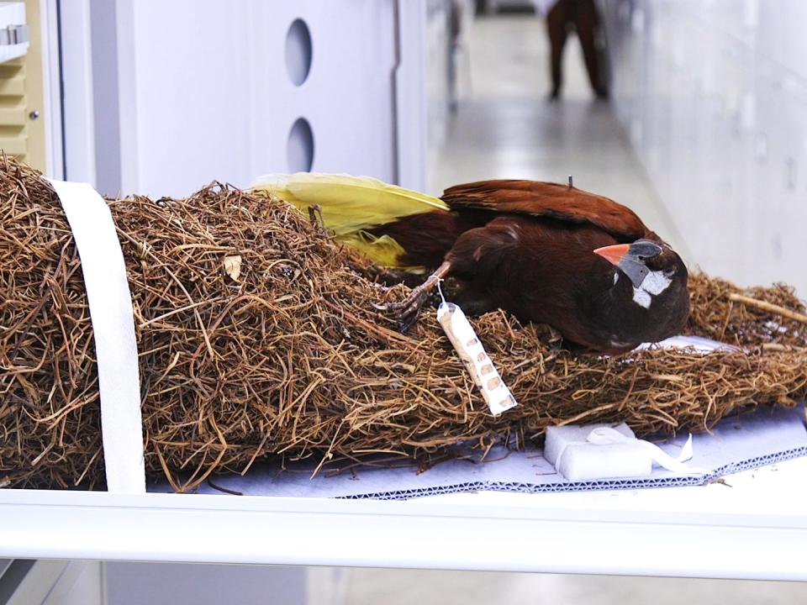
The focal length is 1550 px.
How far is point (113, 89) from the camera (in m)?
1.310
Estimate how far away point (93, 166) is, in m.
1.311
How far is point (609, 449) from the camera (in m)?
1.097
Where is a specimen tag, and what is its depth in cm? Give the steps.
Pixel: (475, 358)
Opposite edges: (442, 302), (505, 409)
Size in pixels = √((505 - 442)² + (409 - 302)²) = 124 px
Physical size ≈ 8.8 cm
Depth = focal length × physical size / size in pixels = 1550 × 8.8 / 124 = 110.0 cm
